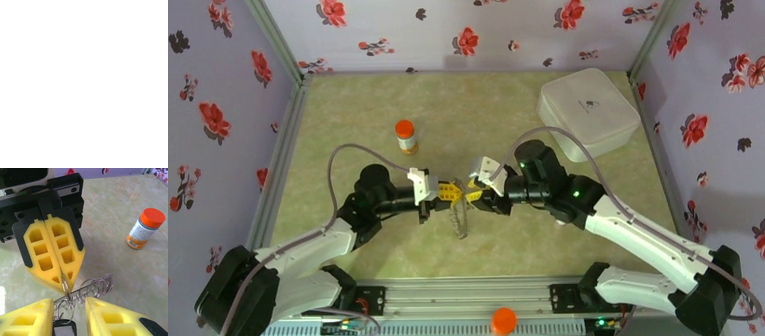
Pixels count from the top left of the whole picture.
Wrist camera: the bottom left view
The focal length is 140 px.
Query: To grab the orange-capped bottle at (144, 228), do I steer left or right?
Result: Right
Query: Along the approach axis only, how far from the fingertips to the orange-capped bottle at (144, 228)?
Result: About 262 millimeters
